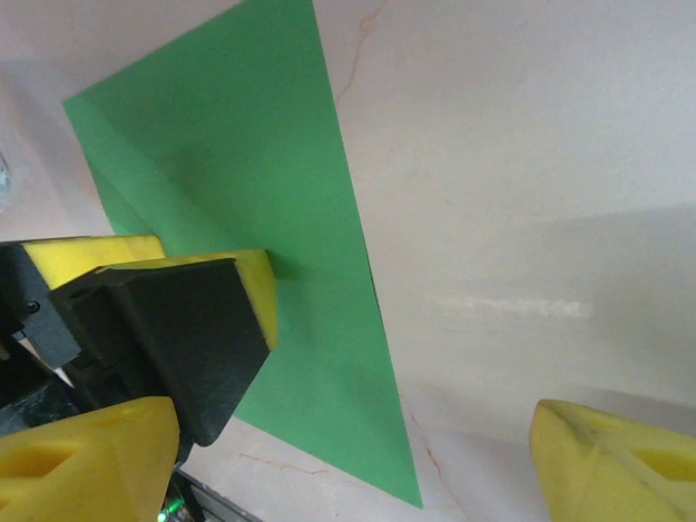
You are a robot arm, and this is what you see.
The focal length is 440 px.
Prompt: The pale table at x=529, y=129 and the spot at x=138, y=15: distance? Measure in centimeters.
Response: A string stretched from the pale table at x=529, y=129 to the spot at x=138, y=15 would measure 15.4 centimeters.

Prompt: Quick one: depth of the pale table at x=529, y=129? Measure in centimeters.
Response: Seen from the camera, the pale table at x=529, y=129 lies at a depth of 9.4 centimeters.

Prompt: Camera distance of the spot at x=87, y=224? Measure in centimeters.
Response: Seen from the camera, the spot at x=87, y=224 lies at a depth of 29.4 centimeters.

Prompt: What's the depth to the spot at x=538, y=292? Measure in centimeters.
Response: The estimated depth of the spot at x=538, y=292 from the camera is 10.8 centimeters.

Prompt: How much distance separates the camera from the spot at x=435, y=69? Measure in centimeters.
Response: Along the camera's viewing axis, the spot at x=435, y=69 is 10.2 centimeters out.

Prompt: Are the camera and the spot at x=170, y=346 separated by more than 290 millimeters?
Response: Nope

